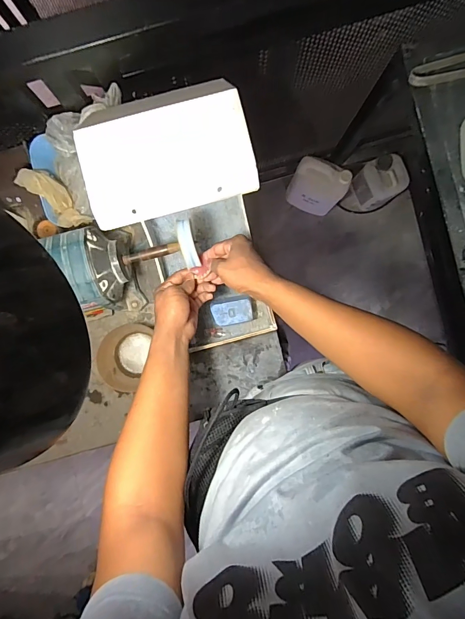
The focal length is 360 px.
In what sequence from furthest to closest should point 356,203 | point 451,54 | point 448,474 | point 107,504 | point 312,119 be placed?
1. point 356,203
2. point 312,119
3. point 451,54
4. point 107,504
5. point 448,474

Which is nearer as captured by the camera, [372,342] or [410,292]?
[372,342]

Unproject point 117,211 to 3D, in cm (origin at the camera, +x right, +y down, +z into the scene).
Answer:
(-13.0, -11.0, 41.1)

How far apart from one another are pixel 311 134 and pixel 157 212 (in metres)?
0.98

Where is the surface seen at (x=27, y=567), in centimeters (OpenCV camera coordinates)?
(-76.9, 96.8, 136.5)

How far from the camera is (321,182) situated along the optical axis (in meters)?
1.19

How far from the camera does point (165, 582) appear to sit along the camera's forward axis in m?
0.32

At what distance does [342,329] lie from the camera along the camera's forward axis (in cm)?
45.8

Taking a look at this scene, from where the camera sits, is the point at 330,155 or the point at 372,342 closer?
the point at 372,342

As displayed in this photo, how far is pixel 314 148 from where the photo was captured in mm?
1246

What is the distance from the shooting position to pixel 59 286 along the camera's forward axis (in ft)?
0.55

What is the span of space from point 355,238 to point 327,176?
35.7 cm

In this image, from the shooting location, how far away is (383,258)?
1416mm

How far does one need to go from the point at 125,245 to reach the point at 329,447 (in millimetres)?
528

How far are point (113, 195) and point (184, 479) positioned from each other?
0.35 meters

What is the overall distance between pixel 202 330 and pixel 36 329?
0.57 m

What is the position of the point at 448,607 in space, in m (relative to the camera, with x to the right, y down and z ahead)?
(0.122, 0.168, 0.205)

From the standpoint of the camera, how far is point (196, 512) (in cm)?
46.7

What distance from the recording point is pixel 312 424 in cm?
39.8

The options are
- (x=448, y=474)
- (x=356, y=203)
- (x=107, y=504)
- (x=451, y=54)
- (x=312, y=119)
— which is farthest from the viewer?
(x=356, y=203)

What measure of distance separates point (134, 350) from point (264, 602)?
1.697ft

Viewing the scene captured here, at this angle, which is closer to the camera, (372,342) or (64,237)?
(372,342)

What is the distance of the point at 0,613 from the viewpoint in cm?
132.2
